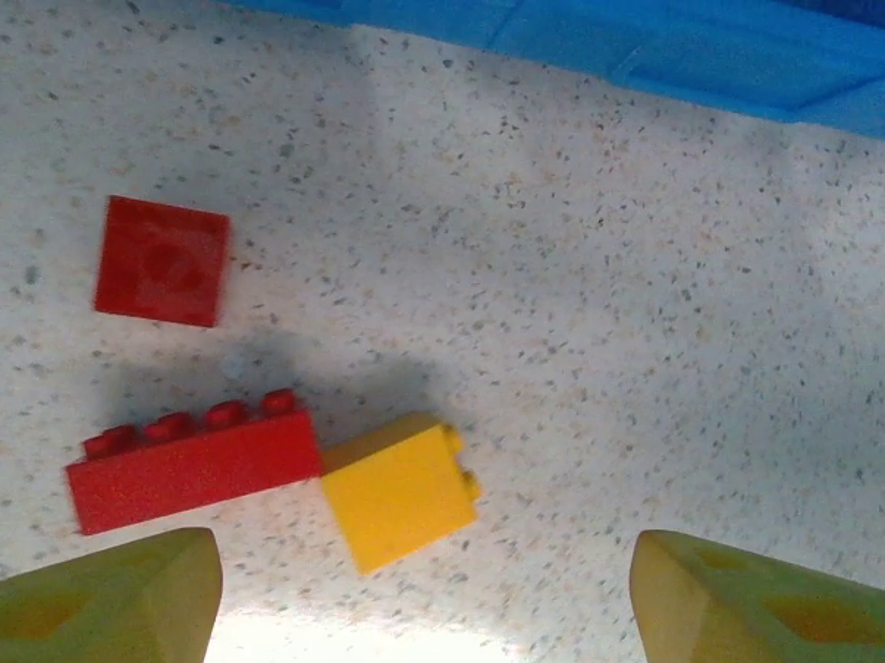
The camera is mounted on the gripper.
(1) If a sideways scanning beam hits the yellow brick at pixel x=398, y=492 after the long red brick at pixel x=191, y=462, is it travelling toward the left or right?
Solution: Right.
(2) Does the yellow brick at pixel x=398, y=492 sit sideways between the long red brick at pixel x=191, y=462 and the image's left edge?
Solution: No.
